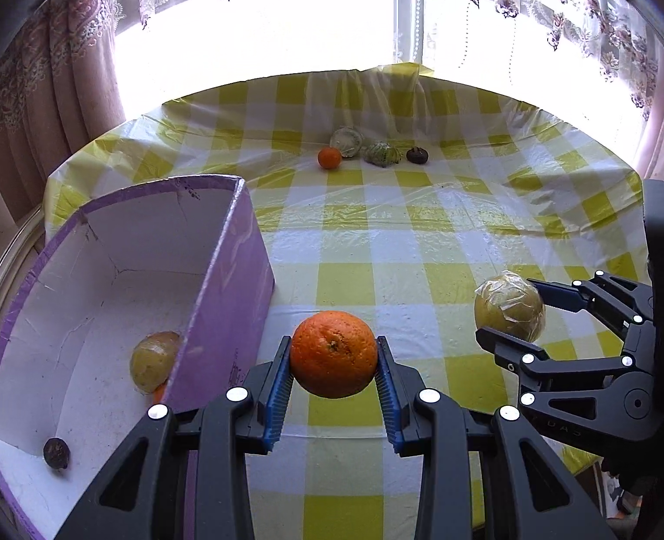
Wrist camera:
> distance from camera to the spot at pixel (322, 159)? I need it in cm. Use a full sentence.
The estimated depth of the spot at pixel (322, 159) from the camera is 42.7 cm.
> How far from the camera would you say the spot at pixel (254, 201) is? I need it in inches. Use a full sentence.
Measured from the camera, the spot at pixel (254, 201) is 15.1 in away.
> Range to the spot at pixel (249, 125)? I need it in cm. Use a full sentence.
Seen from the camera, the spot at pixel (249, 125) lies at a depth of 44.6 cm.
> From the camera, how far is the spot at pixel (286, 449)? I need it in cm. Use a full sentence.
Looking through the camera, the spot at pixel (286, 449) is about 16.5 cm away.
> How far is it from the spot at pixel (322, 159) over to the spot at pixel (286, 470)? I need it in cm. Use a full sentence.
The spot at pixel (322, 159) and the spot at pixel (286, 470) sit about 43.0 cm from each other.
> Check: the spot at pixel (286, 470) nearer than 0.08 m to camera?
nope
